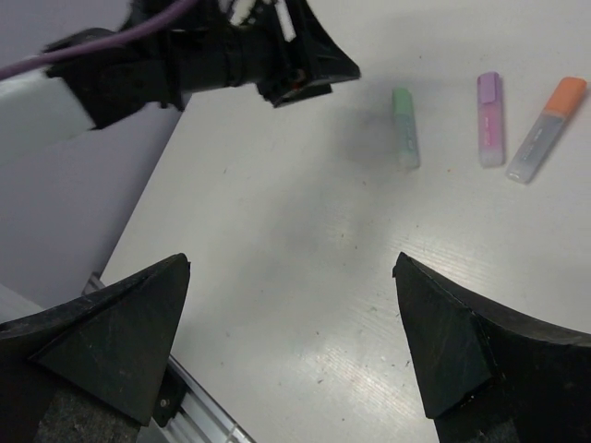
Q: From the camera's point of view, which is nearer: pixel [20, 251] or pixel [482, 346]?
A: pixel [482, 346]
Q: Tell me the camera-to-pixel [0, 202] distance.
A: approximately 62.1 centimeters
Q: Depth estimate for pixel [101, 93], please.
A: approximately 28.6 centimeters
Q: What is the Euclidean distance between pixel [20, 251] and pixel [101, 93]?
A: approximately 54.8 centimeters
